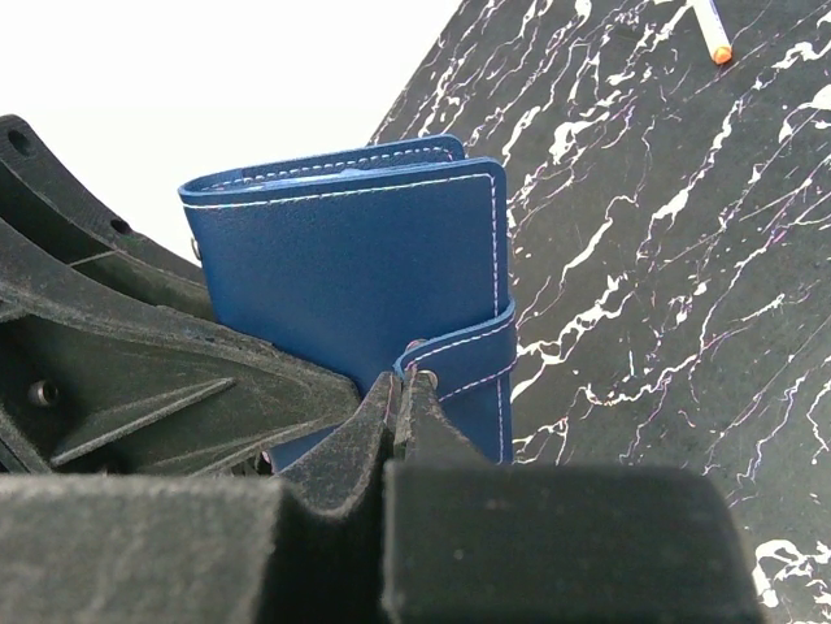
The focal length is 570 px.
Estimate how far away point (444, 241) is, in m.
0.144
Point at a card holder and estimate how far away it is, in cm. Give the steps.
Position in the image: (352, 239)
Edge pixels: (216, 314), (508, 296)
Span in pixels = √((508 - 216)² + (314 - 296)²) = 293 px
Real span ≈ 7.8 cm
Depth = focal length · real span / span in pixels = 570 · 7.8 / 293 = 15.2 cm
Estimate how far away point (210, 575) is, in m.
0.031
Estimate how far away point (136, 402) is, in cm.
14.9
